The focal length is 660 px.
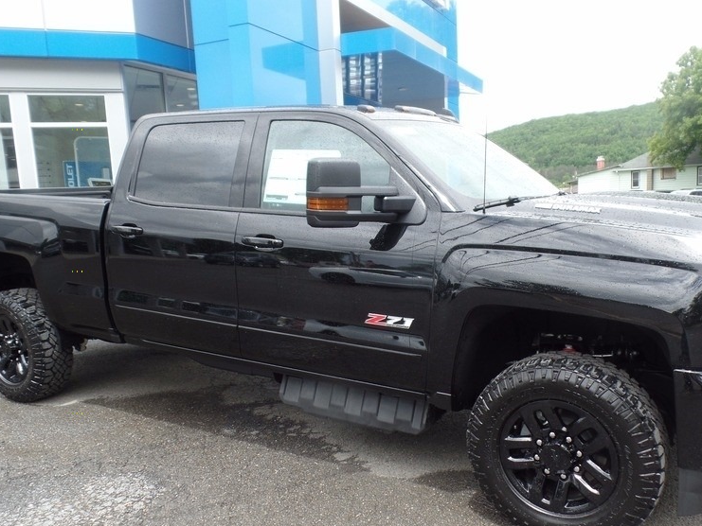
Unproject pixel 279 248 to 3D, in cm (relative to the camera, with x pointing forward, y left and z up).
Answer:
(333, 36, 7)

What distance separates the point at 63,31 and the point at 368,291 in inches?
379

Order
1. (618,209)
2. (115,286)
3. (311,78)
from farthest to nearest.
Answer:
1. (311,78)
2. (115,286)
3. (618,209)

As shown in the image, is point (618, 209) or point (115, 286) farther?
point (115, 286)

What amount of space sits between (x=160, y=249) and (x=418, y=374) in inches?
66.8

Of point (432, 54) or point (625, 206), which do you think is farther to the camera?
point (432, 54)

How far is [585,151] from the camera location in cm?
475

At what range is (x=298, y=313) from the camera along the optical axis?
332 centimetres

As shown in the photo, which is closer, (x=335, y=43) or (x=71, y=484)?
(x=71, y=484)

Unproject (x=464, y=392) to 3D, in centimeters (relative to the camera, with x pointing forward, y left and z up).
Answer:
(302, -53, -60)

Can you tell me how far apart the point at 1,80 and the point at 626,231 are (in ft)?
35.0

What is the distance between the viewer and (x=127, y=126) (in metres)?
11.5

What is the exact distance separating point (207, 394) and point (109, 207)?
1509mm

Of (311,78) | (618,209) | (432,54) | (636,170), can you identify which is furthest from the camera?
(636,170)

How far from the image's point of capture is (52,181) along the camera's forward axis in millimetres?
11208

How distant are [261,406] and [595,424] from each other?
2508 millimetres

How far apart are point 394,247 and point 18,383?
3.07 meters

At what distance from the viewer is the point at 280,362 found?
3.47m

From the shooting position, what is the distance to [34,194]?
4.84 meters

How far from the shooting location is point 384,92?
58.0 ft

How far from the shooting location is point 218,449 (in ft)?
12.2

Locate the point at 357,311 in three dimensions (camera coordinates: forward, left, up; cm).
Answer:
(312, -3, -23)

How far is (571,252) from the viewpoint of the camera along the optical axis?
8.45 ft
